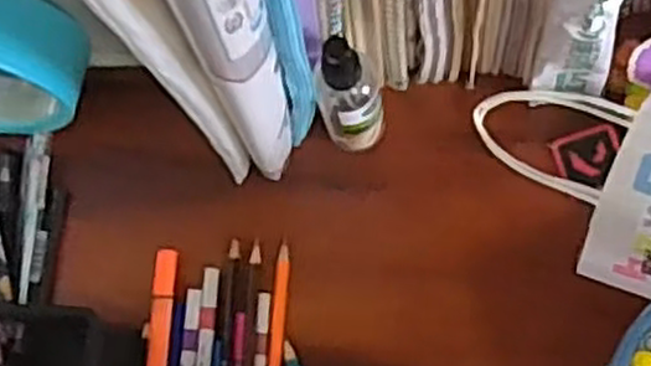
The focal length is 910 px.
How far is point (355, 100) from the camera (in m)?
0.53
